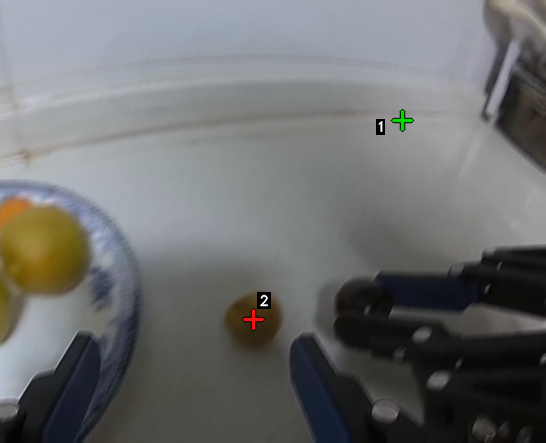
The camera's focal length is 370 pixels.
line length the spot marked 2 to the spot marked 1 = 38.6 centimeters
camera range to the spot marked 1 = 45.3 centimeters
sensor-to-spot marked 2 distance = 16.4 centimeters
